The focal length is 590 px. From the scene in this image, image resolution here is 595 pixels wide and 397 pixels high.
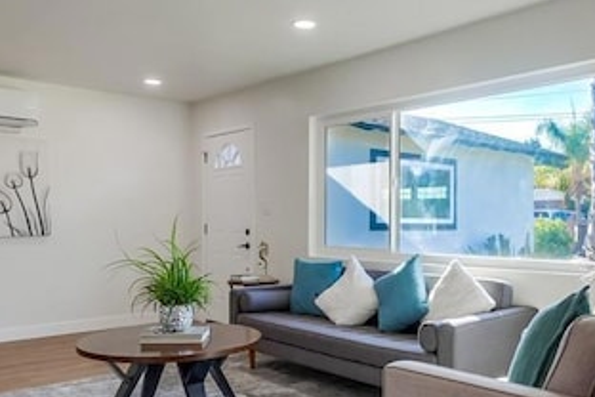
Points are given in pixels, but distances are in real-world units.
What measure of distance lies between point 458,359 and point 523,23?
2152mm

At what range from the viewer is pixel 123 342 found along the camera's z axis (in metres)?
3.27

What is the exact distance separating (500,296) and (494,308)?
4.9 inches

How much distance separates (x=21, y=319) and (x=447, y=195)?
170 inches

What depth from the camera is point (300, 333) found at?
3959mm

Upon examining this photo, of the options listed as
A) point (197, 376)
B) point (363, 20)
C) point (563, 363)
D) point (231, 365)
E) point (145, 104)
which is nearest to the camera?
point (563, 363)

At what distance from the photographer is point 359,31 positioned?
4.26 meters

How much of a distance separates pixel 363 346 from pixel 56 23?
3025mm

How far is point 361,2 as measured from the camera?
3702 mm

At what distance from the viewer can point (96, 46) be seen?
493 cm

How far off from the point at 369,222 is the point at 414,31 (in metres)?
1.60

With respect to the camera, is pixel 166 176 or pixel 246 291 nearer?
pixel 246 291

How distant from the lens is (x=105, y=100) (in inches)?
262

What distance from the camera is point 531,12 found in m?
3.61

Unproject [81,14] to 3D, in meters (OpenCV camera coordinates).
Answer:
(-1.37, -1.18, 4.19)

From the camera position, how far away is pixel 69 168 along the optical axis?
6386 mm

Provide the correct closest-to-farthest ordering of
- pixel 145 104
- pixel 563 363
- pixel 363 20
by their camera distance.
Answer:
pixel 563 363
pixel 363 20
pixel 145 104

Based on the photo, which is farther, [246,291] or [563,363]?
[246,291]

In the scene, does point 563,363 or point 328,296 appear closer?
point 563,363

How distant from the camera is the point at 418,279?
152 inches

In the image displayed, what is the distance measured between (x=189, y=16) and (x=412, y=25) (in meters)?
1.49

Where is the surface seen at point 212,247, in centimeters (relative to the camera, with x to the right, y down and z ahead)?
(-91, 56, 681)

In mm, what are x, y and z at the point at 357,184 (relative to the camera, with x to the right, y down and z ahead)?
(538, -116, 5094)
